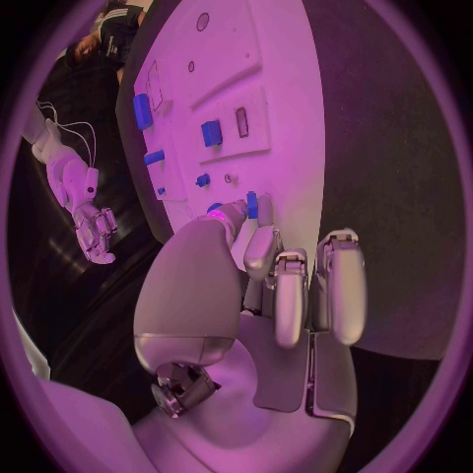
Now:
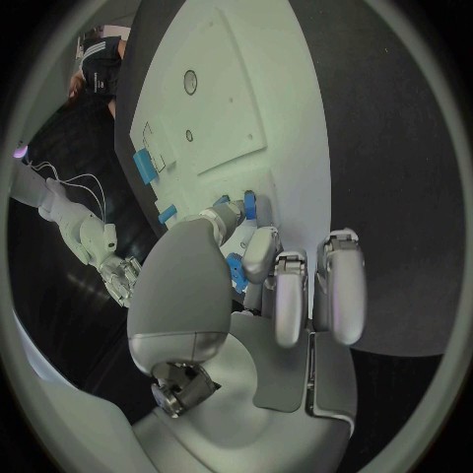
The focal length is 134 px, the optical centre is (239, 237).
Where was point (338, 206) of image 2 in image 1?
[335, 123]
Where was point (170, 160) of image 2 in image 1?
[168, 97]
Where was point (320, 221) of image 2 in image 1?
[316, 140]
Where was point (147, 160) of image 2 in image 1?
[145, 104]
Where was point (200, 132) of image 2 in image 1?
[202, 60]
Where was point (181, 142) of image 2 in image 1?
[183, 74]
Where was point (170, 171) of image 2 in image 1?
[166, 115]
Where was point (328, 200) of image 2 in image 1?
[324, 115]
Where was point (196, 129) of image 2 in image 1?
[199, 59]
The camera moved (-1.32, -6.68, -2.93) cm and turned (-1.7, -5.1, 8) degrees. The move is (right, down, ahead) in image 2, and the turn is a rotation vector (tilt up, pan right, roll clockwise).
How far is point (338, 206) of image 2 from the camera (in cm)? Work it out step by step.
Match in image 1: (335, 123)
Lens distortion: too large to triangulate
Depth by eye ~ 9.8 cm
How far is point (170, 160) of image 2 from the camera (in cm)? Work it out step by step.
Match in image 1: (168, 97)
Lens distortion: too large to triangulate
Depth by eye ~ 18.2 cm
